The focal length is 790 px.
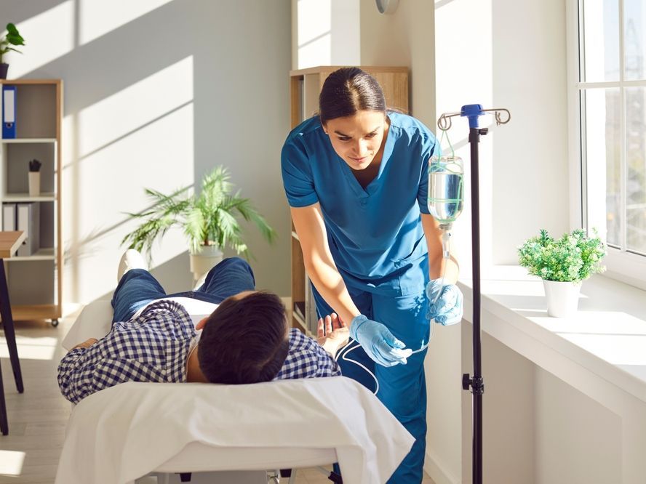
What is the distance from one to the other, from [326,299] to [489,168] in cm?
81

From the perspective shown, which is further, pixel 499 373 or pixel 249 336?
pixel 499 373

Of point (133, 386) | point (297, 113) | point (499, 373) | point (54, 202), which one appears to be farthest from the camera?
point (54, 202)

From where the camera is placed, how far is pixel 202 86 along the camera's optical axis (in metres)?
5.24

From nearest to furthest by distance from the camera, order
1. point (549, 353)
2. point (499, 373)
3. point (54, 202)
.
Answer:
point (549, 353), point (499, 373), point (54, 202)

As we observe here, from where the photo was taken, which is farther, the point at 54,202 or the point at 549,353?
the point at 54,202

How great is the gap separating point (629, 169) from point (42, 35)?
400 cm

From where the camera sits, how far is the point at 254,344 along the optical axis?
1523 mm

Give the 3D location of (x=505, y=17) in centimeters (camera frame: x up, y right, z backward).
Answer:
(72, 58, -252)

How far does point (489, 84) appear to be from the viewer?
99.7 inches

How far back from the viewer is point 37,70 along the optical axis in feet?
16.7

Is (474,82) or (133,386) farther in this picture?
(474,82)

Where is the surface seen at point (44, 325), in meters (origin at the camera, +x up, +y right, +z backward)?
(-0.53, -1.75, -4.94)

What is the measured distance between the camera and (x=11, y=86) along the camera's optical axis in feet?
15.8

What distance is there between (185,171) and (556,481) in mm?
3525

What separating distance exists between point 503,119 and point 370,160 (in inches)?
33.2

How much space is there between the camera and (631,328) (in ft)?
6.01

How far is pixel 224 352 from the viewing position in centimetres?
152

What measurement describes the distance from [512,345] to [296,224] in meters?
0.65

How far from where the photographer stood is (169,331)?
1899mm

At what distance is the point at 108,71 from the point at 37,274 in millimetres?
1423

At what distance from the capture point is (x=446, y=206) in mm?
1639

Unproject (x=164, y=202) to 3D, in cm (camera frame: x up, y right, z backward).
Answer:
(26, -105, -523)
